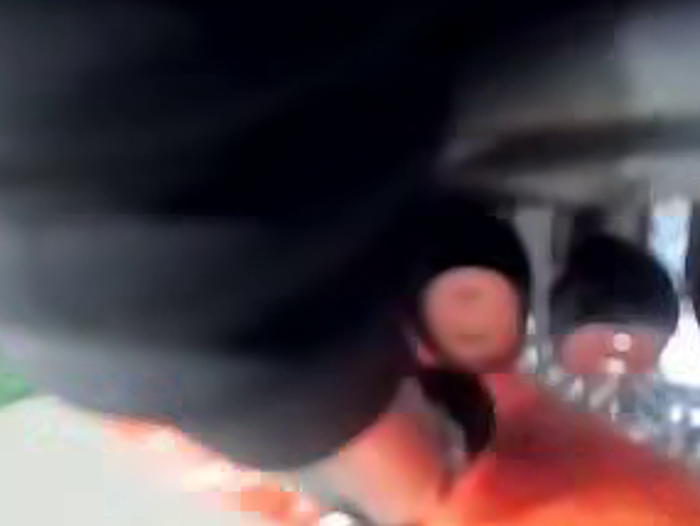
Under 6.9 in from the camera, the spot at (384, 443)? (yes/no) Yes.
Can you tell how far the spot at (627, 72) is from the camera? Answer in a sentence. The distance from the camera to the spot at (627, 72) is 2.5 in.
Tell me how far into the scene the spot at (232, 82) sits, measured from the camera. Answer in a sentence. In camera coordinates, the spot at (232, 82) has a depth of 2.3 in.
